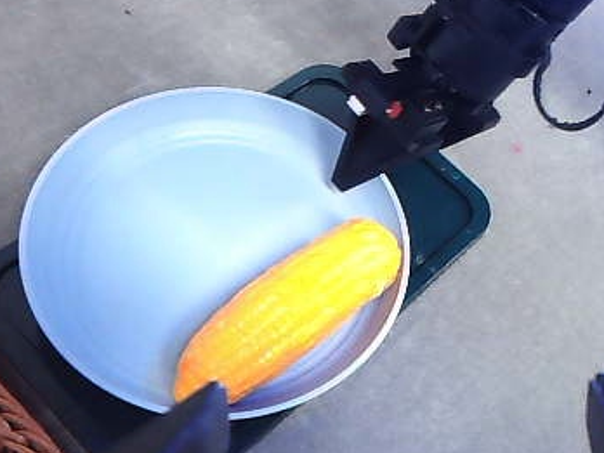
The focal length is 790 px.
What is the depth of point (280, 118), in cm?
48.4
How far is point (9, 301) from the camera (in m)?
0.41
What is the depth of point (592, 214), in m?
0.54
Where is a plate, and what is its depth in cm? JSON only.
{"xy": [137, 228], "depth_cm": 44.6}
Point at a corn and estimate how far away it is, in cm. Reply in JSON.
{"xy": [290, 309], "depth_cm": 39.7}
